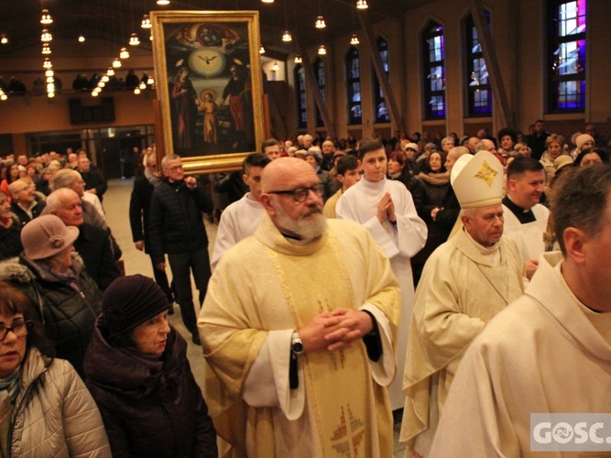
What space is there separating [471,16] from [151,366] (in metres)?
18.4

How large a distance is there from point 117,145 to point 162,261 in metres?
31.3

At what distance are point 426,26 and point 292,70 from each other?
11618mm

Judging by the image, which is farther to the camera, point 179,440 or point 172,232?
point 172,232

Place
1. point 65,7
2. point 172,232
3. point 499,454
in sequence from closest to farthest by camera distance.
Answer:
point 499,454 < point 172,232 < point 65,7

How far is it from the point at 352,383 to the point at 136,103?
33577mm

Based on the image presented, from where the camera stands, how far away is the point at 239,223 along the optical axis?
475cm

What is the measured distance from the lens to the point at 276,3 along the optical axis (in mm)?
22147

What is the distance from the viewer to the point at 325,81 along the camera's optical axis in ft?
92.1

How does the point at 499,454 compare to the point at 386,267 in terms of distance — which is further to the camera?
the point at 386,267

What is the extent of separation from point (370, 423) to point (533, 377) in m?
1.44

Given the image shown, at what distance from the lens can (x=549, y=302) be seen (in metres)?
1.76

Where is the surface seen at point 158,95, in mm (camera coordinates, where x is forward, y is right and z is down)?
(6286, -1381, -1248)

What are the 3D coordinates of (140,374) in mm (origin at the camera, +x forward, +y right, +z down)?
(2651, -651, 573)

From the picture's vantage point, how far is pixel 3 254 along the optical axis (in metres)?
4.86

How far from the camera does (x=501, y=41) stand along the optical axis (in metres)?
17.9

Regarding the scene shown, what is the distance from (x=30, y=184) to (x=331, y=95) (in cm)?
2200

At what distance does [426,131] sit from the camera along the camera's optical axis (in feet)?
71.3

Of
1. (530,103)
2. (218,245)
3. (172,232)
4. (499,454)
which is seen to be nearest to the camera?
(499,454)

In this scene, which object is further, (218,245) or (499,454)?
(218,245)

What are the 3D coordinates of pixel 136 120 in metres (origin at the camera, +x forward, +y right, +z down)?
(34.68, -8.75, -5.61)

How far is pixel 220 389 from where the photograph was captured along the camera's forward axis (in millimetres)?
2979

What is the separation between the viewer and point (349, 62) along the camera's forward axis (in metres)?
26.4
